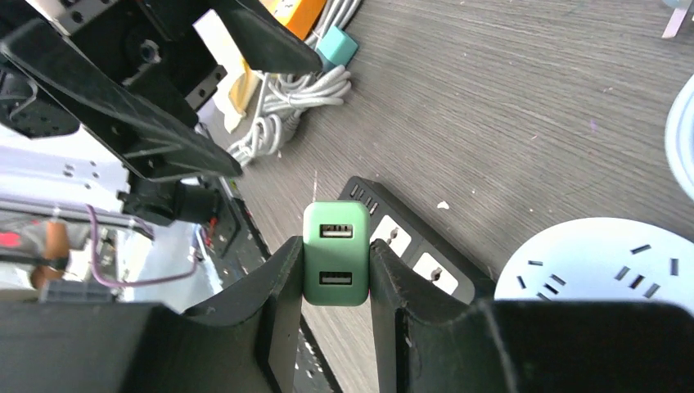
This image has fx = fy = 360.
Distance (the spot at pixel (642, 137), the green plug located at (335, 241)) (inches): 7.5
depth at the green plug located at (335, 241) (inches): 5.3
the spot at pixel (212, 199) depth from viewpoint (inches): 23.1
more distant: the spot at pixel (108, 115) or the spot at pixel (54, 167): spot at pixel (54, 167)
